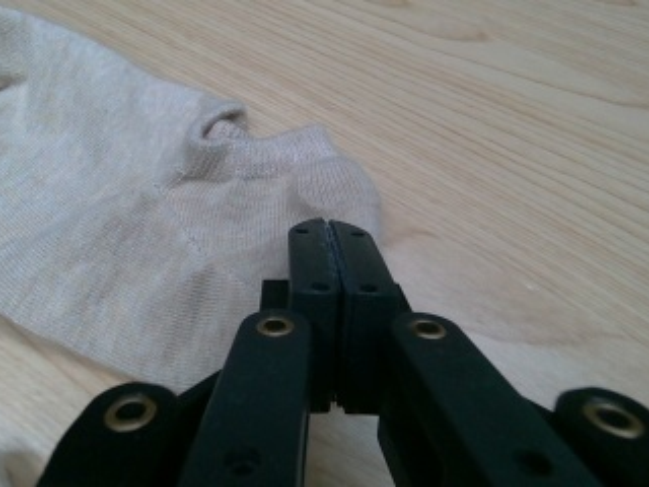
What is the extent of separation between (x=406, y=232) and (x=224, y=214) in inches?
2.04

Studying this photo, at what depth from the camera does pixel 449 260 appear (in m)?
0.122

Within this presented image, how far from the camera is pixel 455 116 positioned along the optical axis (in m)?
0.150

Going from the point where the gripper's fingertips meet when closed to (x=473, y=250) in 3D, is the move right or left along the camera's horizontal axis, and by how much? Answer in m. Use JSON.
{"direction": "right", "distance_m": 0.041}

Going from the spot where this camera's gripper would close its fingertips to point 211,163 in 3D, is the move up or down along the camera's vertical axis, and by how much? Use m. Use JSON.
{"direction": "up", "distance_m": 0.027}

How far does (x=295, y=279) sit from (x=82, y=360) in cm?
5.6

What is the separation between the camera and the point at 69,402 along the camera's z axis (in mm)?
92

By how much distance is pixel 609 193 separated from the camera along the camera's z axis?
0.142m

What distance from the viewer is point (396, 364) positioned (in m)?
0.068

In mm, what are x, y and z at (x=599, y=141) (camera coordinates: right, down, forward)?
(91, -34, 153)

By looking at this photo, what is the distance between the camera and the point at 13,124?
0.117 meters

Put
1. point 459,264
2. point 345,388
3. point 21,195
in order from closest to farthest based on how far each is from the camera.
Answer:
point 345,388, point 21,195, point 459,264

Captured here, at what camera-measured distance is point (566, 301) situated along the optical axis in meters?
0.121

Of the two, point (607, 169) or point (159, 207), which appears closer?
point (159, 207)

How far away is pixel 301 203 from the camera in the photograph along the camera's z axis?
0.346ft

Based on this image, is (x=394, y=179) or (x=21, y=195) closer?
(x=21, y=195)

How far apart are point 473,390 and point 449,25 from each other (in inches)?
6.24

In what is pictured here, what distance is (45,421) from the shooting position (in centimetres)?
9.0

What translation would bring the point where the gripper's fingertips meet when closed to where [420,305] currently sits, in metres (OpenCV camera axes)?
(0.025, 0.009, 0.002)

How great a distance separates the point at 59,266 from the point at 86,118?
5.0 cm

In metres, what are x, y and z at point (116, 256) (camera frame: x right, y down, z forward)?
(-0.046, 0.003, 0.093)

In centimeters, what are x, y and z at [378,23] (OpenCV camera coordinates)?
(2.0, -8.4, 17.0)

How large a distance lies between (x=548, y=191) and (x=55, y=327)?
14.1 cm

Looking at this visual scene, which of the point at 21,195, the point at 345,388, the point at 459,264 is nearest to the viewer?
the point at 345,388

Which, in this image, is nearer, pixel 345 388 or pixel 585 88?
pixel 345 388

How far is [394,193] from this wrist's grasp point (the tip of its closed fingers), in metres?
0.035

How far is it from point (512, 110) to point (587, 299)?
0.069 metres
